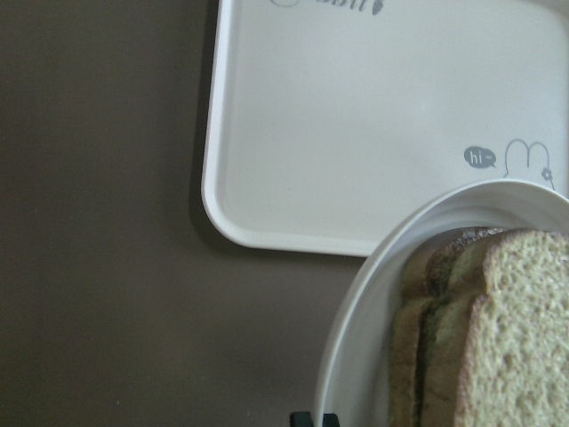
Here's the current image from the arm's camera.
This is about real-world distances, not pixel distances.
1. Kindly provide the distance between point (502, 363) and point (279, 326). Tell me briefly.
About 0.150 m, straight-line.
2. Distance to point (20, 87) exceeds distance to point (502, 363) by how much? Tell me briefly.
About 0.083 m.
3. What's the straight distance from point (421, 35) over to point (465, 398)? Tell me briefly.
0.275 m
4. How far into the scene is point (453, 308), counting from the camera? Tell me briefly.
Around 0.167 m.
